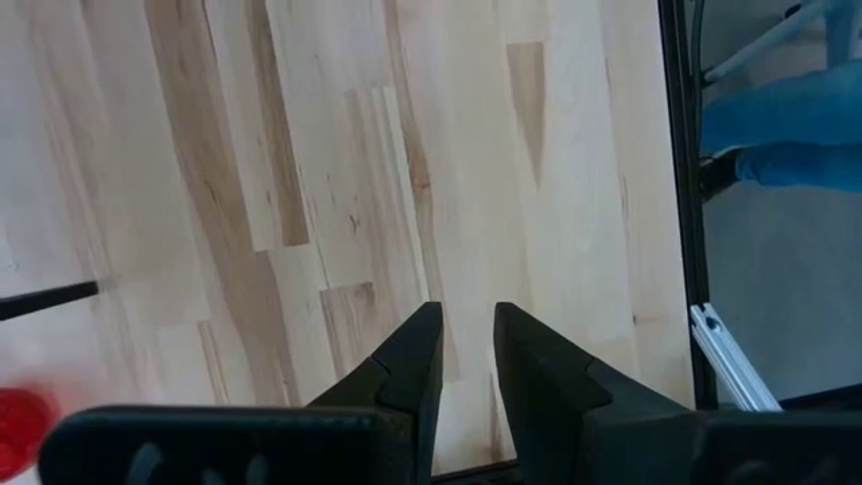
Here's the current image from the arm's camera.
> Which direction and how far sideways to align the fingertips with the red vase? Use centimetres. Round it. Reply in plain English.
Measured left/right from the fingertips, the red vase sits 32 cm to the left.
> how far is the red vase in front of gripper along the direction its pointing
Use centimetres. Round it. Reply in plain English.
In the pointing direction, the distance still to close between the jaws and the red vase is 17 cm.
